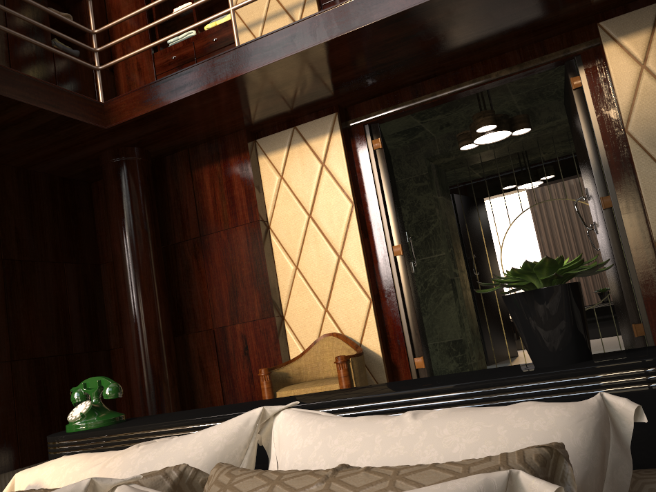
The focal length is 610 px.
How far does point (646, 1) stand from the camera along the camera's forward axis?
3107mm

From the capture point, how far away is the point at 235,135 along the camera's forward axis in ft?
13.0

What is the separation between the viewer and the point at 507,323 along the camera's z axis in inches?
201

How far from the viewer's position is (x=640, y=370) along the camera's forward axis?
1.01 metres

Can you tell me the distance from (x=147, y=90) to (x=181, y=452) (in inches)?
109

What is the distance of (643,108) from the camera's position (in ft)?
9.99

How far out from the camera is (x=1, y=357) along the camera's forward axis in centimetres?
351

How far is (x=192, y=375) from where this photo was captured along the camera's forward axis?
396 centimetres

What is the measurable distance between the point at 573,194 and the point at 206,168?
2.93 metres

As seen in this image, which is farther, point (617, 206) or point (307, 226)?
point (307, 226)

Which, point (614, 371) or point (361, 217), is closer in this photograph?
point (614, 371)

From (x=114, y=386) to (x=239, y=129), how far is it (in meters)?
2.57

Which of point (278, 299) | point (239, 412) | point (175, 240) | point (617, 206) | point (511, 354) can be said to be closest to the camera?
point (239, 412)

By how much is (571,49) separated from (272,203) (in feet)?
6.36

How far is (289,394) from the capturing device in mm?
3257

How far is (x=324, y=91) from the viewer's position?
3566 millimetres

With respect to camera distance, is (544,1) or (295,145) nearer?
(544,1)

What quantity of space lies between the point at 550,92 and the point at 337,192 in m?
1.97

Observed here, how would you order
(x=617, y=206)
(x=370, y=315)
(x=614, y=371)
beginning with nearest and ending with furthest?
(x=614, y=371) → (x=617, y=206) → (x=370, y=315)

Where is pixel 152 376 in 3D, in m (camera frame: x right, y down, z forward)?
(-1.05, 0.78, 3.67)

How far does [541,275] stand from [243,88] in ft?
8.27

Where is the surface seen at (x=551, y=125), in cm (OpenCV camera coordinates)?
(176, -95, 483)

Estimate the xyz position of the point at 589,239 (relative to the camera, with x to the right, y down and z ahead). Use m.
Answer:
(2.08, -0.06, 4.88)
